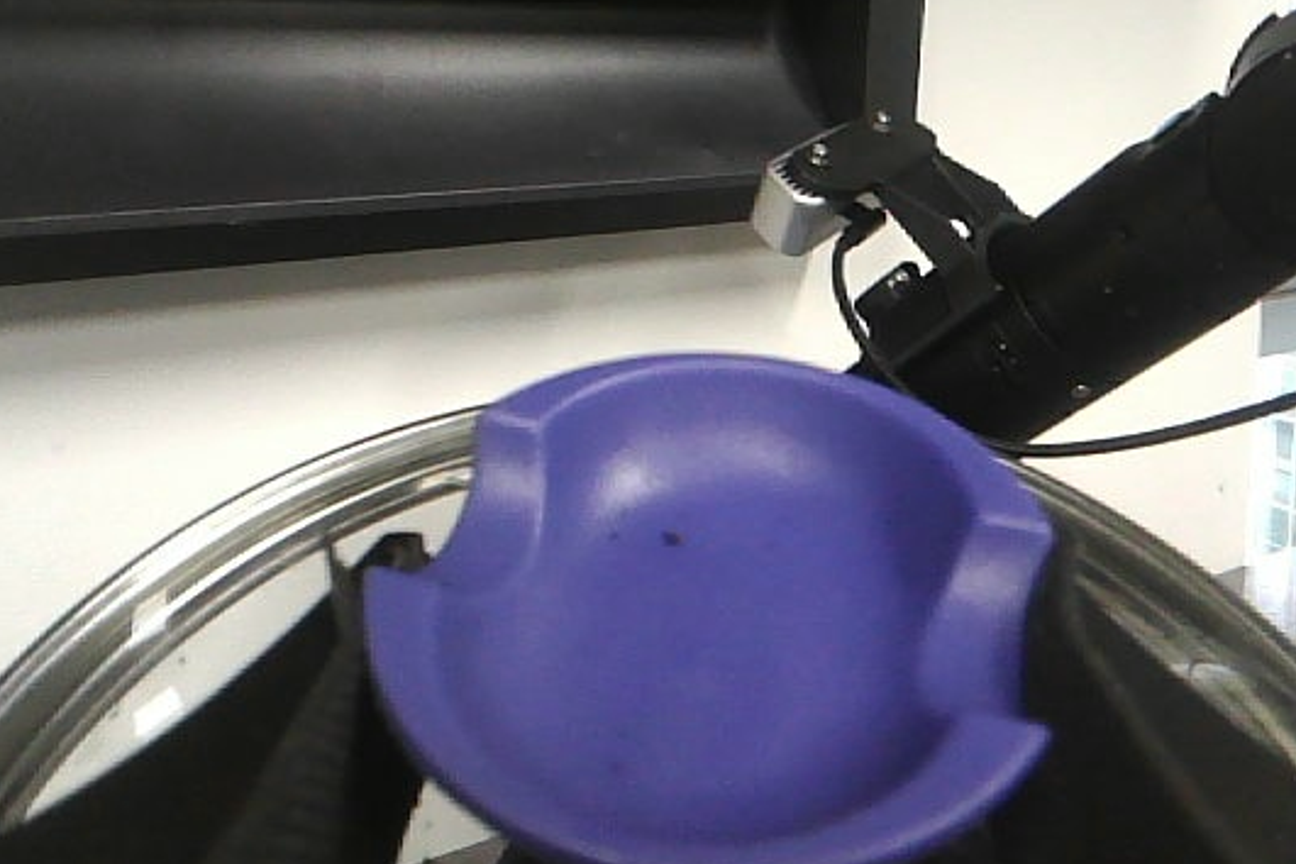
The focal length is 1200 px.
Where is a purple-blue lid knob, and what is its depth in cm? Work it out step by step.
Location: (706, 648)
Edge pixels: (367, 627), (1023, 627)
Apparent span = 1023 - 367 = 656 px
Physical span ≈ 5.2 cm
Distance = focal length × physical span / apparent span = 1200 × 5.2 / 656 = 9.5 cm
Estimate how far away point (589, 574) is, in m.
0.107
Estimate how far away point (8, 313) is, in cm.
45.9
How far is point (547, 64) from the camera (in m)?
0.513
